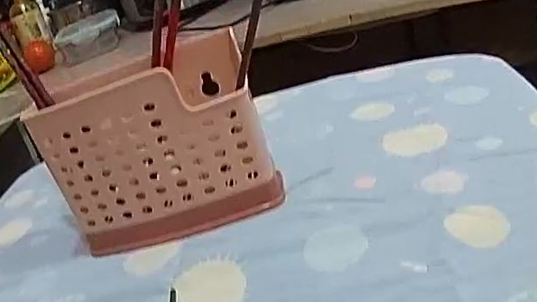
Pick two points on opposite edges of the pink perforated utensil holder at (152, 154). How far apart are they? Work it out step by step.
Real size ~ 18.1 cm
Opposite edges: (57, 183), (256, 111)
Size in pixels = sqrt((256 - 57)**2 + (183 - 111)**2) = 212 px
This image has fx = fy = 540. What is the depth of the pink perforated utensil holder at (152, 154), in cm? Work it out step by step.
Distance = focal length * real size / size in pixels = 540 * 18.1 / 212 = 46.1 cm
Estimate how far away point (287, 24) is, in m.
0.863
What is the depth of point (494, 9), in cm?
88.0
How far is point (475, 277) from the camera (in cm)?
31.1
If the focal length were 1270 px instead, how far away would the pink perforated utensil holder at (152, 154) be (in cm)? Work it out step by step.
Distance = focal length * real size / size in pixels = 1270 * 18.1 / 212 = 108.4 cm
